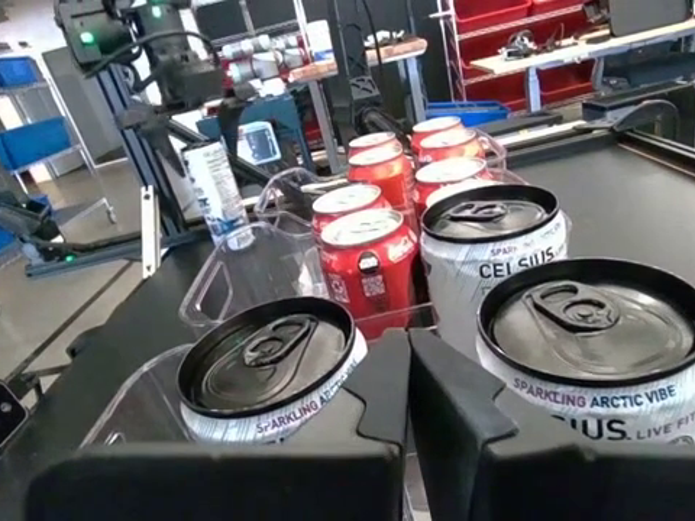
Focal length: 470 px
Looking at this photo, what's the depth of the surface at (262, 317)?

15.5cm or so.

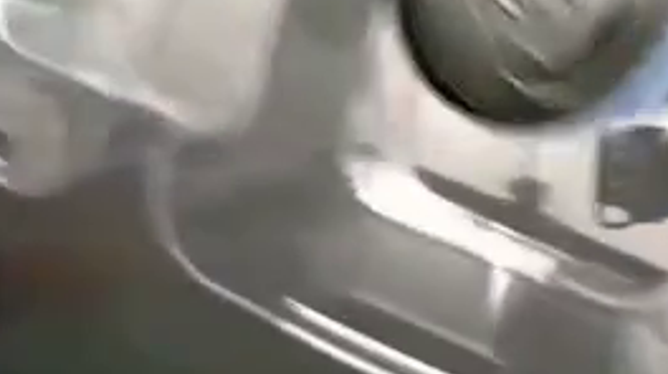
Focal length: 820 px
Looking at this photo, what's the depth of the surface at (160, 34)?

37.1cm or so.

